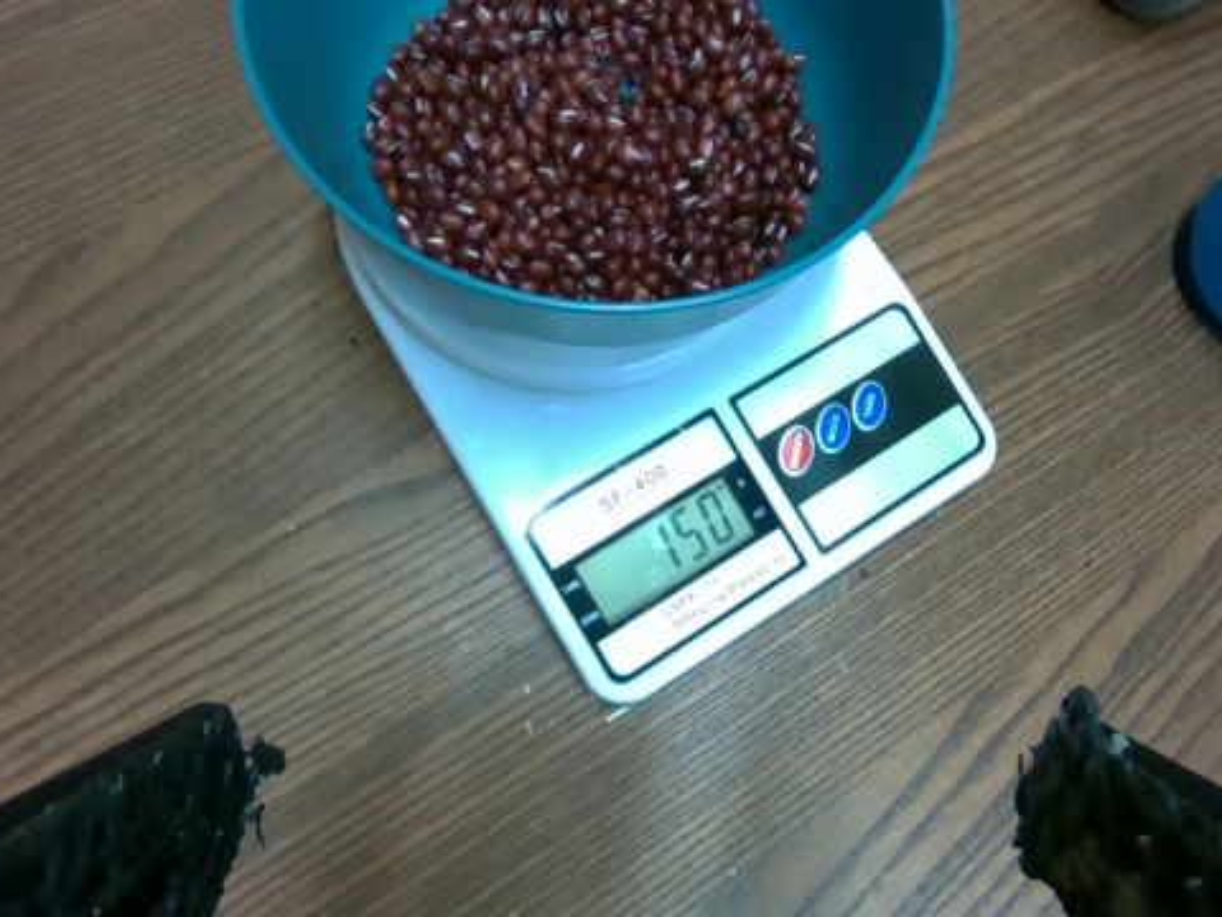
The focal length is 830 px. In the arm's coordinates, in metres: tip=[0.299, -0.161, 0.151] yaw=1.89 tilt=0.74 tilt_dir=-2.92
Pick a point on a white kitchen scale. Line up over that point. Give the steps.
White kitchen scale: at (698, 467)
Where the gripper would land: (602, 720)
Gap right in the image ≈ 0.025 m
Gap up in the image ≈ 0.074 m
Image right, in the arm's axes = (cos(yaw), sin(yaw)) = (cos(1.89), sin(1.89)) = (-0.314, 0.949)
Image up, in the arm's axes = (-sin(yaw), cos(yaw)) = (-0.949, -0.314)
Move = gap right * image right + gap up * image up = 0.025 * (-0.314, 0.949) + 0.074 * (-0.949, -0.314) = (-0.078, 0.000) m
Goal = tip + move = (0.299, -0.161) + (-0.078, 0.000) = (0.221, -0.161) m
Distance to move = sqrt((-0.078)^2 + 0.000^2) = 0.078 m
Lined up before moving (within 0.02 m)? 0.078 >= 0.02, so no
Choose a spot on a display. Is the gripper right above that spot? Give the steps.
Display: at (698, 531)
Where the gripper would land: (602, 720)
Gap right in the image ≈ 0.027 m
Gap up in the image ≈ 0.055 m
Image right, in the arm's axes = (cos(yaw), sin(yaw)) = (cos(1.89), sin(1.89)) = (-0.314, 0.949)
Image up, in the arm's axes = (-sin(yaw), cos(yaw)) = (-0.949, -0.314)
Move = gap right * image right + gap up * image up = 0.027 * (-0.314, 0.949) + 0.055 * (-0.949, -0.314) = (-0.061, 0.008) m
Goal = tip + move = (0.299, -0.161) + (-0.061, 0.008) = (0.238, -0.153) m
Distance to move = sqrt((-0.061)^2 + 0.008^2) = 0.062 m
Lined up (within 0.02 m)? 0.062 >= 0.02, so no
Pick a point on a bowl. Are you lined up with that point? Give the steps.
Bowl: at (314, 42)
Where the gripper would land: (602, 720)
Gap right in the image ≈ -0.081 m
Gap up in the image ≈ 0.166 m
Image right, in the arm's axes = (cos(yaw), sin(yaw)) = (cos(1.89), sin(1.89)) = (-0.314, 0.949)
Image up, in the arm's axes = (-sin(yaw), cos(yaw)) = (-0.949, -0.314)
Move = gap right * image right + gap up * image up = -0.081 * (-0.314, 0.949) + 0.166 * (-0.949, -0.314) = (-0.132, -0.129) m
Goal = tip + move = (0.299, -0.161) + (-0.132, -0.129) = (0.167, -0.290) m
Distance to move = sqrt((-0.132)^2 + (-0.129)^2) = 0.185 m
Lined up (within 0.02 m)? 0.185 >= 0.02, so no
